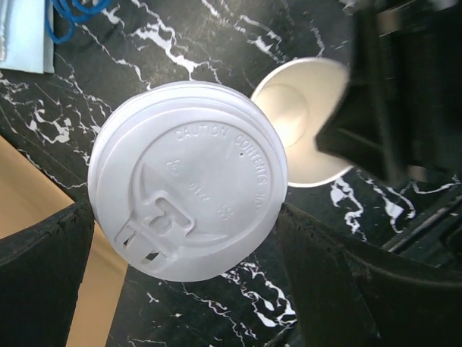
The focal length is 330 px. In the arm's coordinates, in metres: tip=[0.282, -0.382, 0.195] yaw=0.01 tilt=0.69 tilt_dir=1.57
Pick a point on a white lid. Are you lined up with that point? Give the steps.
White lid: at (187, 172)
Spot straight below the gripper: (183, 206)
Offset right in the picture ≈ 0.001 m
Offset up in the picture ≈ 0.020 m
Picture right, in the arm's axes = (cos(yaw), sin(yaw)) = (cos(0.01), sin(0.01)) = (1.000, 0.010)
Picture up, in the arm's axes = (-sin(yaw), cos(yaw)) = (-0.010, 1.000)
Move = offset right * picture right + offset up * picture up = 0.001 * (1.000, 0.010) + 0.020 * (-0.010, 1.000) = (0.001, 0.020) m
Target = tip + move = (0.282, -0.382) + (0.001, 0.020) = (0.283, -0.362) m
Length of the move = sqrt(0.001^2 + 0.020^2) = 0.02002 m
Lined up (within 0.02 m)? 0.02002 >= 0.02, so no
